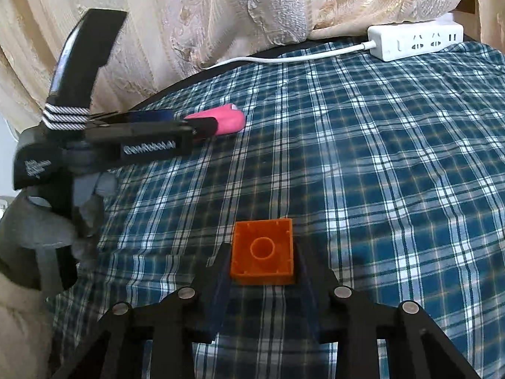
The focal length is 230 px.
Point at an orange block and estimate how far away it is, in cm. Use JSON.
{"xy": [261, 244], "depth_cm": 11.4}
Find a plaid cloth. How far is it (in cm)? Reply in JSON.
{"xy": [418, 172], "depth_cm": 13.1}
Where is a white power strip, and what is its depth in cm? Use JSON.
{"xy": [406, 39], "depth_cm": 20.6}
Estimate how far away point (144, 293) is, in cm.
14.3
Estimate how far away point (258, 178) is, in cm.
17.6
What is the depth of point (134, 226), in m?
0.191
